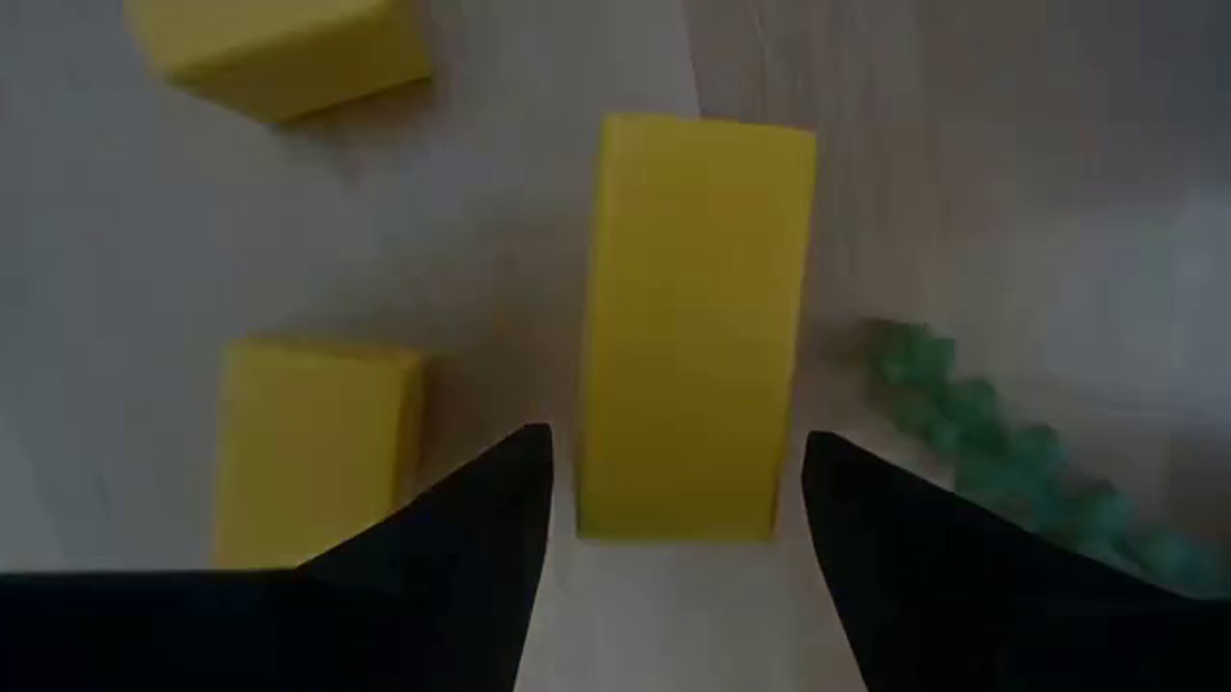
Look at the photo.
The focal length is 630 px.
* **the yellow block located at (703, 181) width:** 29 millimeters
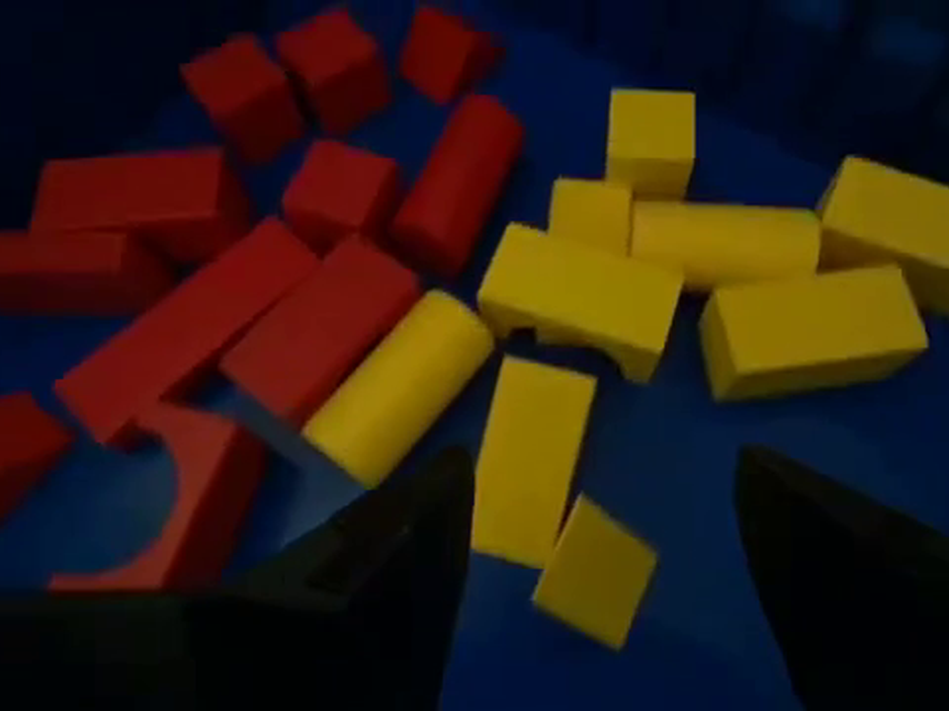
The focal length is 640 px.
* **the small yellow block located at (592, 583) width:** 30 millimeters
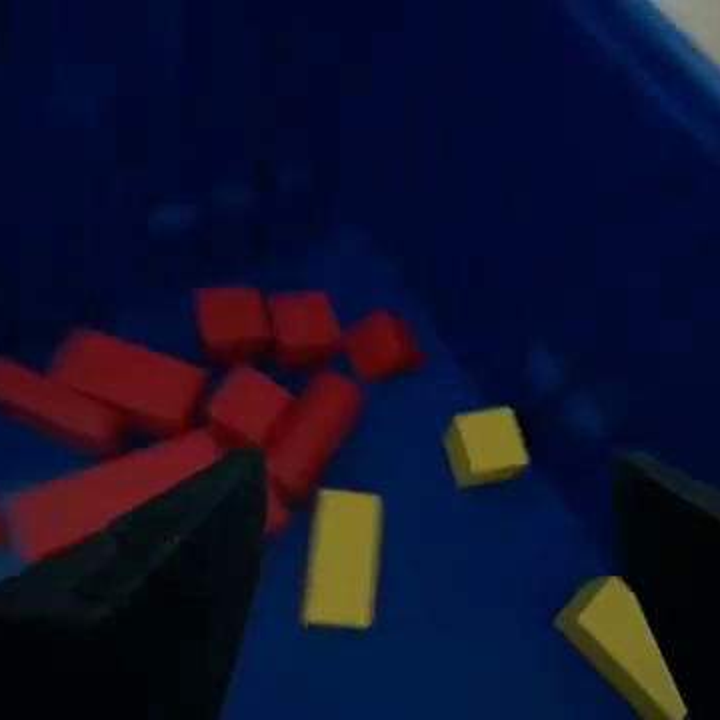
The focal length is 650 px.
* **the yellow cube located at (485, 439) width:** 37 millimeters
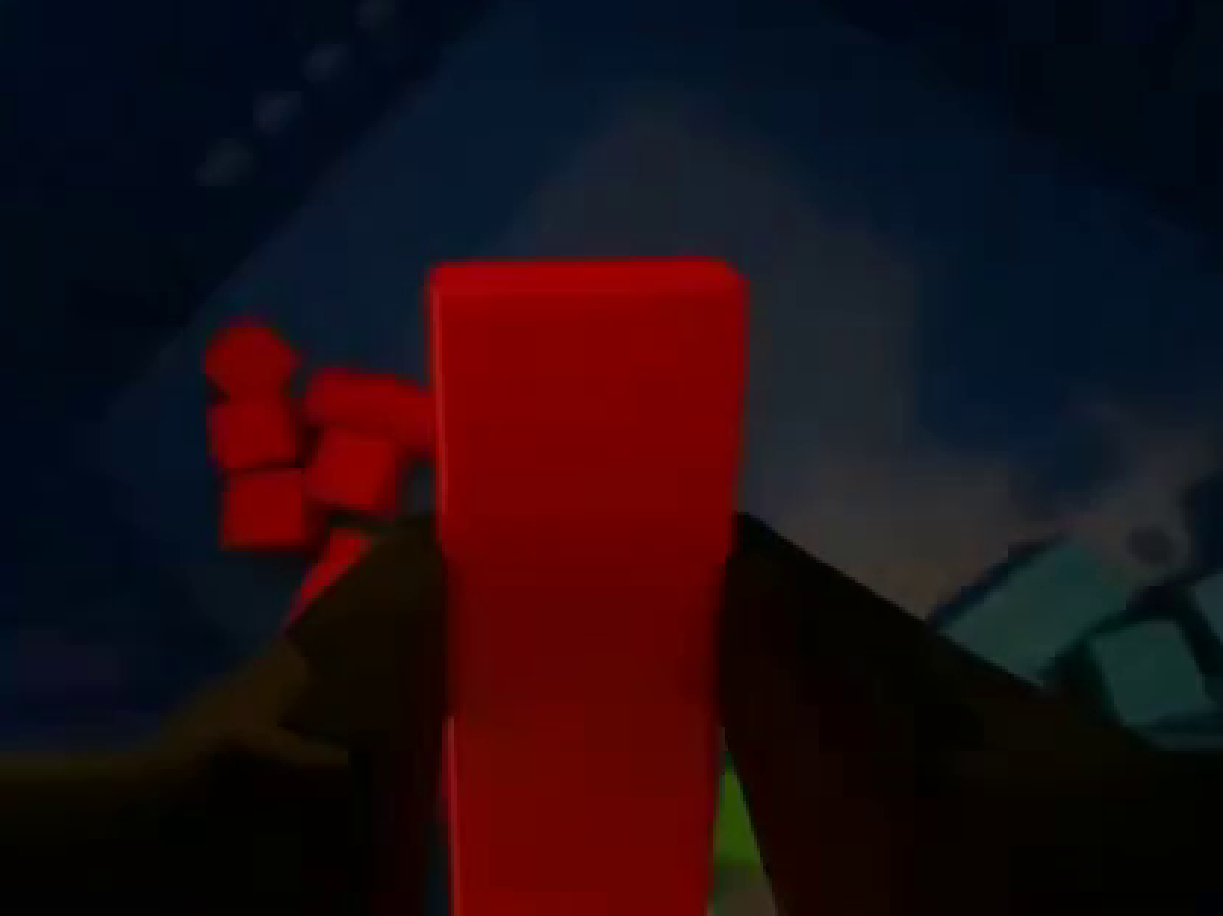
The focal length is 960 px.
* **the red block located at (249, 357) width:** 41 millimeters
